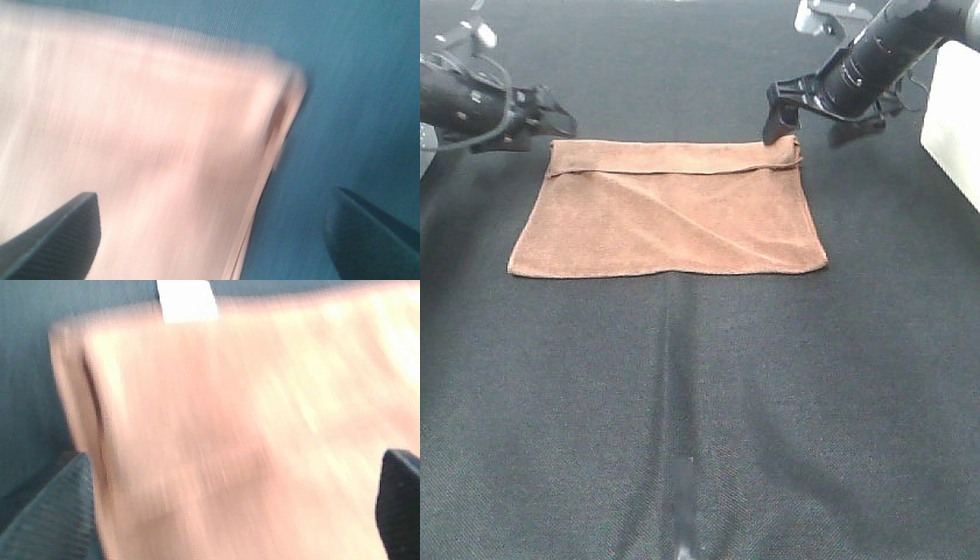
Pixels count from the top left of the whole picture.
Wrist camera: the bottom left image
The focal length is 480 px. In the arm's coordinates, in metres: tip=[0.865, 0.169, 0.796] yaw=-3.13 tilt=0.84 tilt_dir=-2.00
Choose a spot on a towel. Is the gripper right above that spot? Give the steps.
Towel: at (315, 420)
Going straight down, the gripper lands at: (152, 505)
Gap right in the image: about 0.074 m
Gap up in the image: about 0.040 m
Image right, in the arm's axes = (cos(yaw), sin(yaw)) = (cos(-3.13), sin(-3.13)) = (-1.000, -0.012)
Image up, in the arm's axes = (-sin(yaw), cos(yaw)) = (0.012, -1.000)
Move = gap right * image right + gap up * image up = 0.074 * (-1.000, -0.012) + 0.040 * (0.012, -1.000) = (-0.074, -0.041) m
Target = tip + move = (0.865, 0.169) + (-0.074, -0.041) = (0.791, 0.128) m
Distance to move = sqrt((-0.074)^2 + (-0.041)^2) = 0.085 m
Lined up (within 0.02 m)? 0.085 >= 0.02, so no
